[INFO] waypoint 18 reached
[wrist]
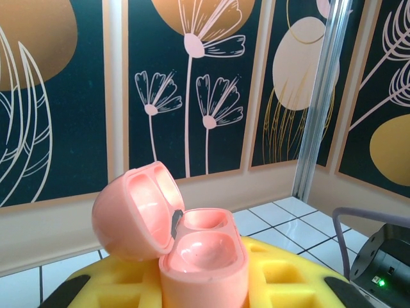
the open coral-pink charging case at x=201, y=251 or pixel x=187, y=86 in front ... open coral-pink charging case at x=201, y=251
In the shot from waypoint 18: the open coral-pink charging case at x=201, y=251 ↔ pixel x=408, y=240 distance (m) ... 0.231
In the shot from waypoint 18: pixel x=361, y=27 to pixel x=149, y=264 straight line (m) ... 0.829
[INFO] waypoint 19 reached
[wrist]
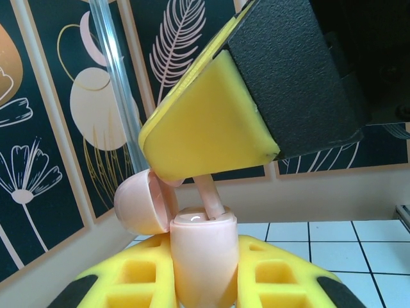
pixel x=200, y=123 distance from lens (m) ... 0.071
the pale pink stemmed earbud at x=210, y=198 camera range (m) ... 0.076
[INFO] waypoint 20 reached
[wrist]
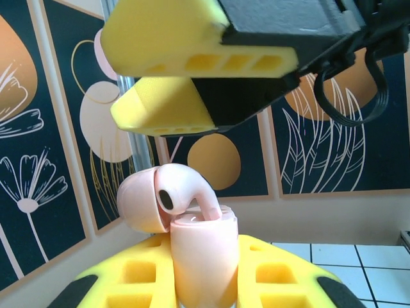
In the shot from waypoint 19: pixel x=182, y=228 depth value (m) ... 0.069
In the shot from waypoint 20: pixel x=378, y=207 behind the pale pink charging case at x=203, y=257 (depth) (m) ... 0.579
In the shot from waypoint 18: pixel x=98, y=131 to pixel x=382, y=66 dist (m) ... 0.696
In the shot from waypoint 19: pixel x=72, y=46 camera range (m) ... 0.689
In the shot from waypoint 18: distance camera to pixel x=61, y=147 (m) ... 0.450
